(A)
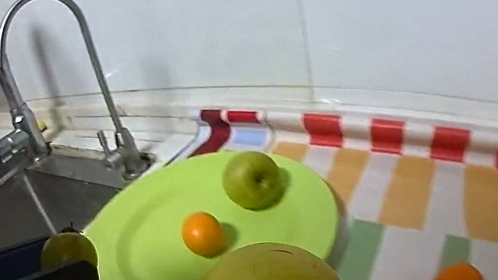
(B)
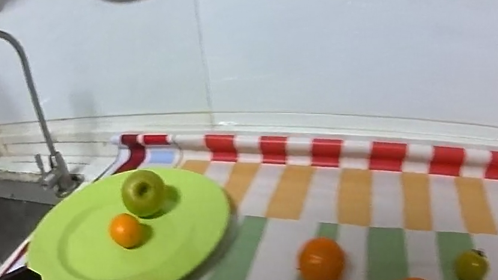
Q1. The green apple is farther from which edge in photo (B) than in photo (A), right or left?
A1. right

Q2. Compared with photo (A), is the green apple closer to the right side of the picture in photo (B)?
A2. no

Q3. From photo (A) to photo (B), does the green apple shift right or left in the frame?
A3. left

